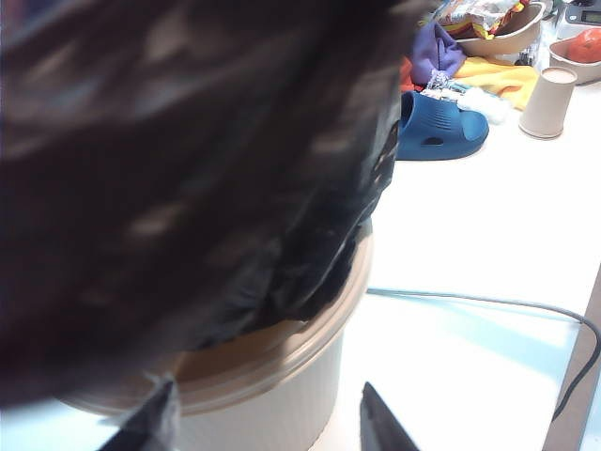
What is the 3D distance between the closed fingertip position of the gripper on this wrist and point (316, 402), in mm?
285

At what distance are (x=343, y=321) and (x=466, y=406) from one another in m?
0.285

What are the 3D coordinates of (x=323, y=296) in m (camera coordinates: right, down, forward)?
(0.008, 0.040, 0.242)

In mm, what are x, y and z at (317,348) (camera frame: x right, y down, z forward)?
(5, 67, 236)

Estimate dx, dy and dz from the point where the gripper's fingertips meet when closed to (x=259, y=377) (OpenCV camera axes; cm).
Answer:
(-1.6, 4.0, 12.8)

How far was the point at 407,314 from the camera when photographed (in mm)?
531

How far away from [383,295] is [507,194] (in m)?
0.273

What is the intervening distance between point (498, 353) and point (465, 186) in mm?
287

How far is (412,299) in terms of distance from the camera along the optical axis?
54.5 cm

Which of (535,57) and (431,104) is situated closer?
(431,104)

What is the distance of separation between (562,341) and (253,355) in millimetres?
418

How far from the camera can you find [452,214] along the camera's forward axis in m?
0.642

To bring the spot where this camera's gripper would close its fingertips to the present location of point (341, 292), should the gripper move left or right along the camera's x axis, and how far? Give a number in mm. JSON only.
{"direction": "right", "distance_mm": 29}

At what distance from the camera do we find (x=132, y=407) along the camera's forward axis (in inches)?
8.54

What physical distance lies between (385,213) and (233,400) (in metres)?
0.475

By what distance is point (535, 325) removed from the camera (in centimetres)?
50.8

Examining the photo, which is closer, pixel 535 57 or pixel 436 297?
pixel 436 297

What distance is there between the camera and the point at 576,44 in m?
0.856

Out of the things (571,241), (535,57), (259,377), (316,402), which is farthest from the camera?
(535,57)

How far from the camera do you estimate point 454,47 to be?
0.891 meters

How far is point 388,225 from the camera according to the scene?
25.06 inches

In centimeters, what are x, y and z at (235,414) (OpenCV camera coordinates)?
(-4.7, 11.9, 27.2)

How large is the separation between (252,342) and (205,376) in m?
0.030

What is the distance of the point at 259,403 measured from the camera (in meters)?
0.272

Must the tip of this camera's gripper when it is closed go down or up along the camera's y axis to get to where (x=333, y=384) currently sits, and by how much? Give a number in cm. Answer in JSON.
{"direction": "down", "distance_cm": 10.5}

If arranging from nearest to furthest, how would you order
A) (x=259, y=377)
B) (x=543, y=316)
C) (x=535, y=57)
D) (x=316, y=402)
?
1. (x=259, y=377)
2. (x=316, y=402)
3. (x=543, y=316)
4. (x=535, y=57)

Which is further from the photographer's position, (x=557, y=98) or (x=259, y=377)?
(x=557, y=98)
